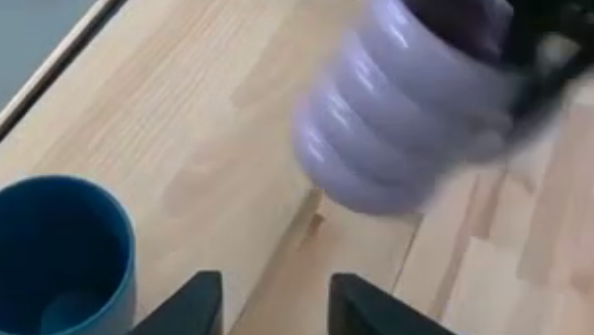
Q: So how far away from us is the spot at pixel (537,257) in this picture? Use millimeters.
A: Approx. 574 millimeters.
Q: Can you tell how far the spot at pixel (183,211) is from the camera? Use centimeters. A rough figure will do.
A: Approx. 48 centimeters.
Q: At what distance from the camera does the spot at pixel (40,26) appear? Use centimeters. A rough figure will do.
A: Approx. 170 centimeters.
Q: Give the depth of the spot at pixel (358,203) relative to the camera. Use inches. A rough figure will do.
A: Approx. 13 inches.
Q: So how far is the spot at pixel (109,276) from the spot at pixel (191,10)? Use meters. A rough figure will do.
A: Approx. 0.31 meters.
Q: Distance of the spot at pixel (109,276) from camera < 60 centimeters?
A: Yes.
